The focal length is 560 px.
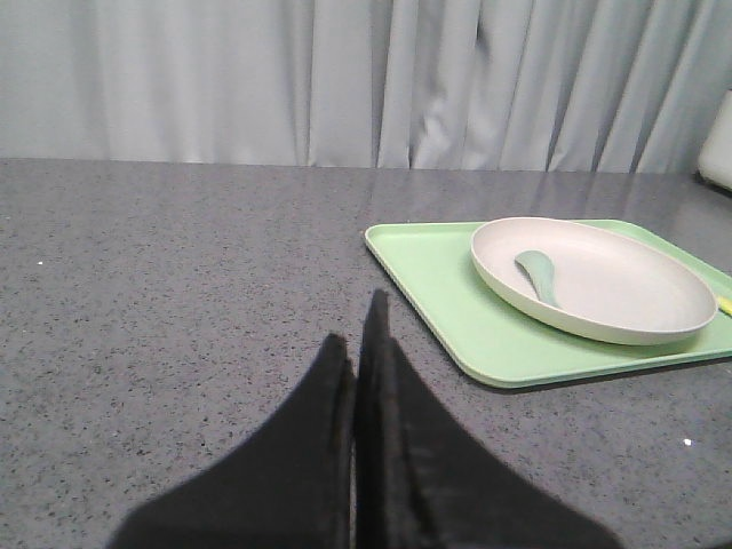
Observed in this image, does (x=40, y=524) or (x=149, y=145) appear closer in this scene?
(x=40, y=524)

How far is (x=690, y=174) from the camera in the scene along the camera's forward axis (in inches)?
41.43

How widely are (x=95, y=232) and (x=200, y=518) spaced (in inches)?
21.39

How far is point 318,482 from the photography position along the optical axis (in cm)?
6.5

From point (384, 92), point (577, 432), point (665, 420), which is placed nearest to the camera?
point (577, 432)

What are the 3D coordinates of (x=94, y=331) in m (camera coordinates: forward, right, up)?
(0.404, -0.195, -0.059)

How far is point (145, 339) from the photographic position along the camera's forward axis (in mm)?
402

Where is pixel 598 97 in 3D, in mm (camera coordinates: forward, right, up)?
(915, 376, 245)

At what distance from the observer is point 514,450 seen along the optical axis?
1.153ft

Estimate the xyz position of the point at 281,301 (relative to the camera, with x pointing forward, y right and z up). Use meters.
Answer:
(0.470, -0.071, -0.044)

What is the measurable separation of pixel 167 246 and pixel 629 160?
82.6 cm

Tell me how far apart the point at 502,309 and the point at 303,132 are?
0.420 meters

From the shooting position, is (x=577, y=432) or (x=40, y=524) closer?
(x=40, y=524)

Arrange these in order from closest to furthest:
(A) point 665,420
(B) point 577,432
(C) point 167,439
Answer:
(C) point 167,439
(B) point 577,432
(A) point 665,420

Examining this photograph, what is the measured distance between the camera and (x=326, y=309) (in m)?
0.468

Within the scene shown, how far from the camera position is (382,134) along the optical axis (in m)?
0.828

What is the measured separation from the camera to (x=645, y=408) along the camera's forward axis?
404 millimetres

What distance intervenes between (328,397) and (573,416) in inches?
13.47

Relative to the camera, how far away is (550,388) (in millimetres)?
412

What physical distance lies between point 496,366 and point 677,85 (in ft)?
2.496

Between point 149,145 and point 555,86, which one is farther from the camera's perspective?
point 555,86

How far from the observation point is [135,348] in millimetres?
393

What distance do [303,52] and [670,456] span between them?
24.13 inches
